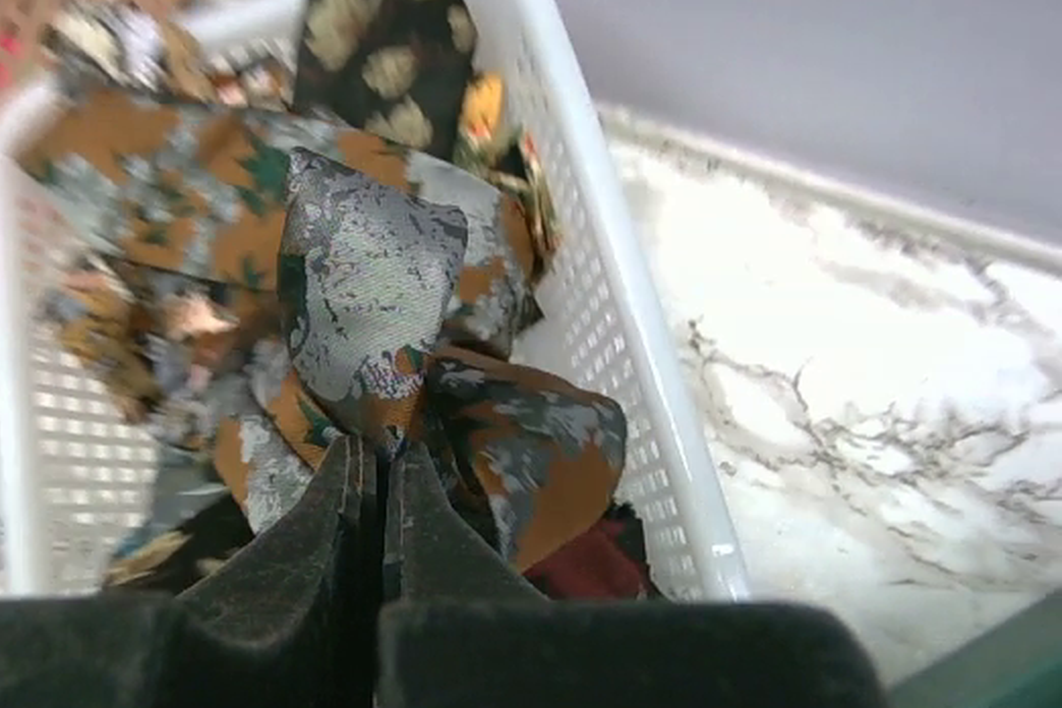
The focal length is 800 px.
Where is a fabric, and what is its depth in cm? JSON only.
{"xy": [385, 41], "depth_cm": 34.4}
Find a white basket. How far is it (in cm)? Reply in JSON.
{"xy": [74, 470], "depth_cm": 34.0}
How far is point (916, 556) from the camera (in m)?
0.34
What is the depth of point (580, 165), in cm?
30.6
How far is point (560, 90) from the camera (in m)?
0.31
